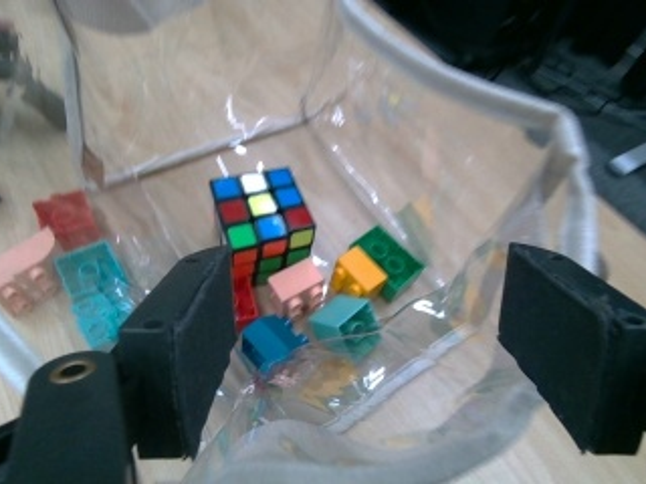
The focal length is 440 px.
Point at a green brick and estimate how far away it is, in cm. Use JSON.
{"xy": [404, 267], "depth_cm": 31.7}
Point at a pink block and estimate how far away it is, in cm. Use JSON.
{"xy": [297, 283], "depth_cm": 27.9}
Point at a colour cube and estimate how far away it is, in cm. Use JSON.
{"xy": [267, 224], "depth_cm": 27.0}
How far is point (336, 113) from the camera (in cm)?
42.5
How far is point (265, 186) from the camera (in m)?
0.286
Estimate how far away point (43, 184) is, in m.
0.328
